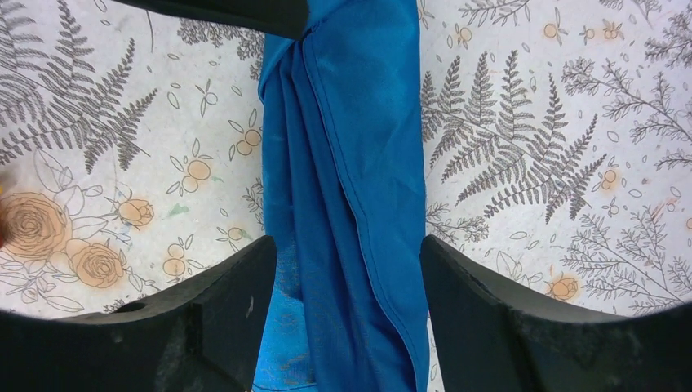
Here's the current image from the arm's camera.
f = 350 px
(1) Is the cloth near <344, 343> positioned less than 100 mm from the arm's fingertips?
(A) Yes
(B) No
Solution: A
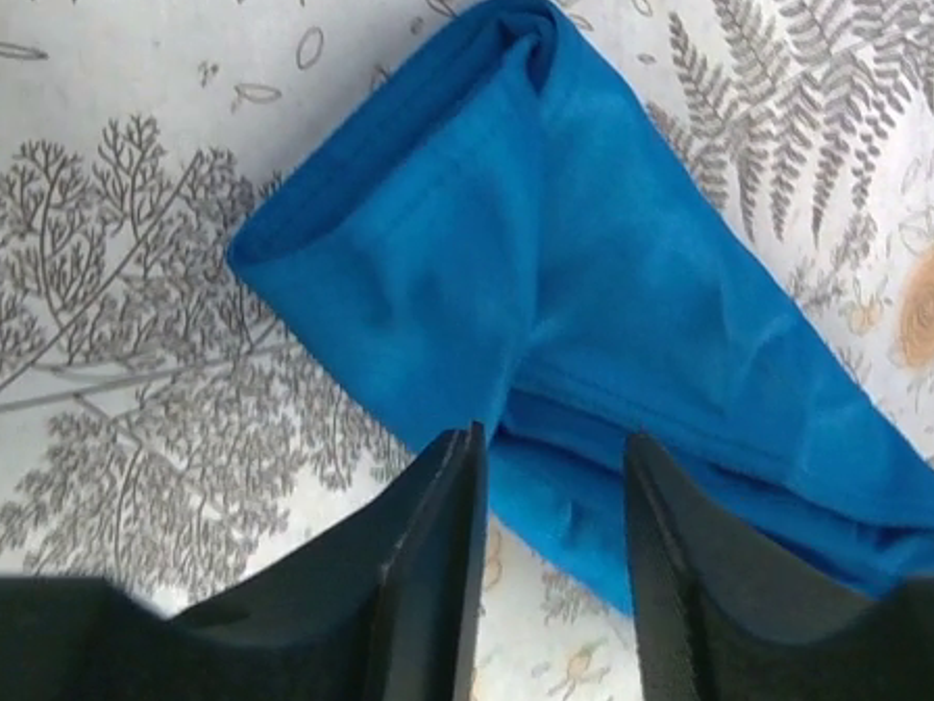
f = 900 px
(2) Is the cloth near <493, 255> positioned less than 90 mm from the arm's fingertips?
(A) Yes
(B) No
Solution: A
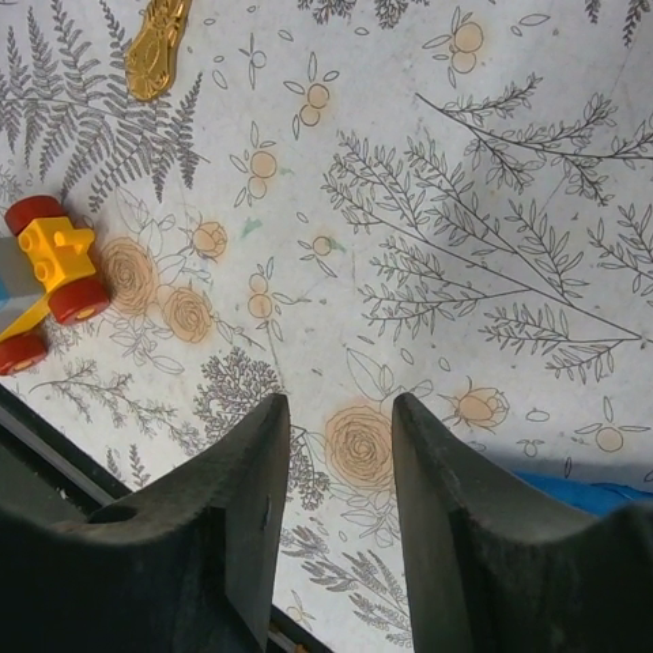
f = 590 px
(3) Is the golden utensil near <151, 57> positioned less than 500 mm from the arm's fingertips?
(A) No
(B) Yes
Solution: B
